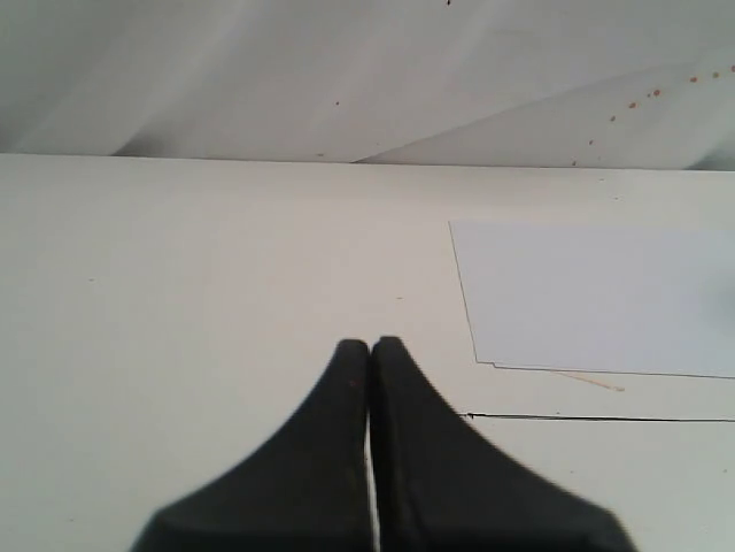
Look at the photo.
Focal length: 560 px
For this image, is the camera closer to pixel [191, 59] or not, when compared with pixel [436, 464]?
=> no
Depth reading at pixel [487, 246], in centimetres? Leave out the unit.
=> 54.1
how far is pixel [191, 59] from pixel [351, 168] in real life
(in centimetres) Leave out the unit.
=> 21.4
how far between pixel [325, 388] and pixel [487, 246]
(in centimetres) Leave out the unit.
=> 46.5
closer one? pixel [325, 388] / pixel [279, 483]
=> pixel [279, 483]
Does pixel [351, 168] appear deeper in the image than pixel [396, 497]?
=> yes
